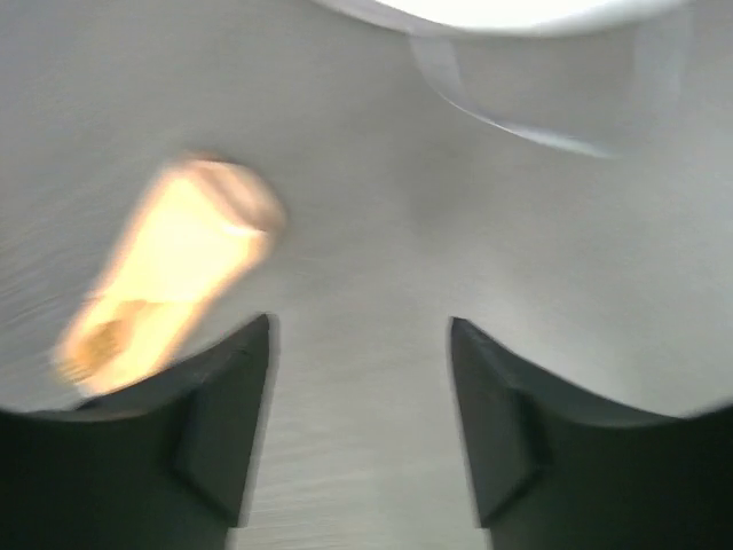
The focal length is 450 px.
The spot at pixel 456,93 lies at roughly 10 inches from the camera.
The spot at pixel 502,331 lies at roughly 11 inches from the camera.
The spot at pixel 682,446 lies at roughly 2 inches from the camera.
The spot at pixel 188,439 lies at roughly 3 inches from the camera.
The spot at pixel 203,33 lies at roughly 12 inches from the camera.
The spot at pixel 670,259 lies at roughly 10 inches from the camera.
